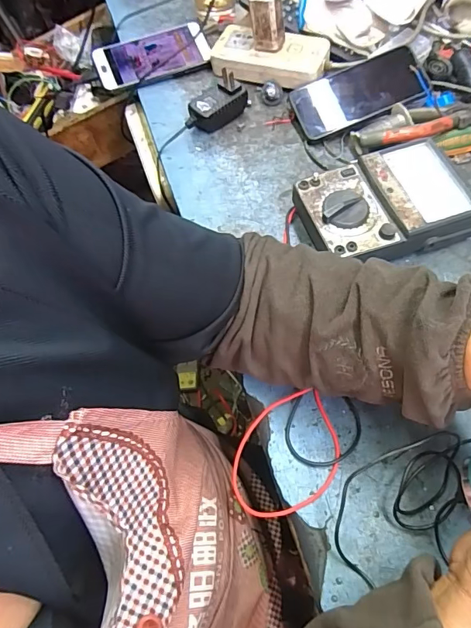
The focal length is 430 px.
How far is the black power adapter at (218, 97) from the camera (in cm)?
53.6
